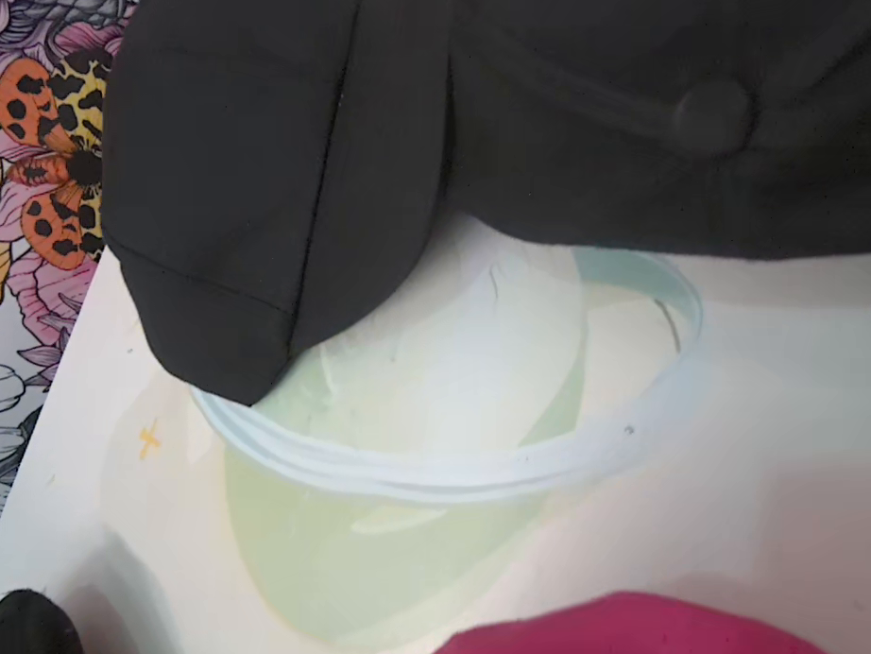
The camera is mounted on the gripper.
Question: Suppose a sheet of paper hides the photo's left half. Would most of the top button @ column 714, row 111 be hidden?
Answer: No.

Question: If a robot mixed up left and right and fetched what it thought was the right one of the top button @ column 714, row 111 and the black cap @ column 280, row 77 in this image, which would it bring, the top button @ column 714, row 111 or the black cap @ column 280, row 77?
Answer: The black cap.

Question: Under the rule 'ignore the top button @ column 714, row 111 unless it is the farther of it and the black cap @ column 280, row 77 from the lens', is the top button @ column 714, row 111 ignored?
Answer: Yes.

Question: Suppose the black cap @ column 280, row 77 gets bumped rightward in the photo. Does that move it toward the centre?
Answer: Yes.

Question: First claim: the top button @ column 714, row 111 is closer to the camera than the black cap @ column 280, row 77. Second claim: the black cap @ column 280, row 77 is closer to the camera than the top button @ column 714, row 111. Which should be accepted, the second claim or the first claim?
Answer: The first claim.

